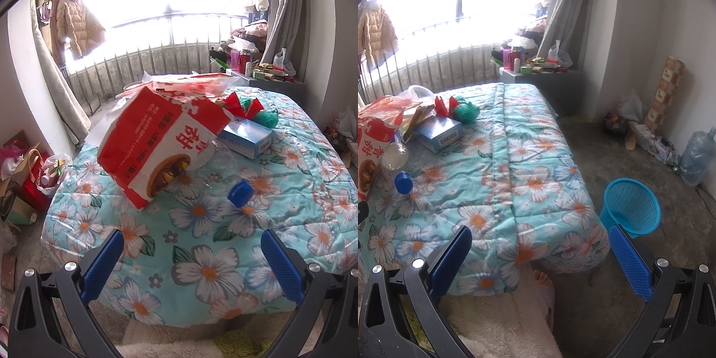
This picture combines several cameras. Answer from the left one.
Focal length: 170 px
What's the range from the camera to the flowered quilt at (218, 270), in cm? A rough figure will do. ~16 cm.
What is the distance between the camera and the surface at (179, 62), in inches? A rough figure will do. ~72 in.
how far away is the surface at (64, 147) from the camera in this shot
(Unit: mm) ~1123 mm.
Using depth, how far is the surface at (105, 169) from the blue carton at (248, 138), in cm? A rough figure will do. ~21 cm.
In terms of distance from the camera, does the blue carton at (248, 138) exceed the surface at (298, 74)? No.
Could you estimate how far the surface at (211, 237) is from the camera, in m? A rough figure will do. ~0.19 m.
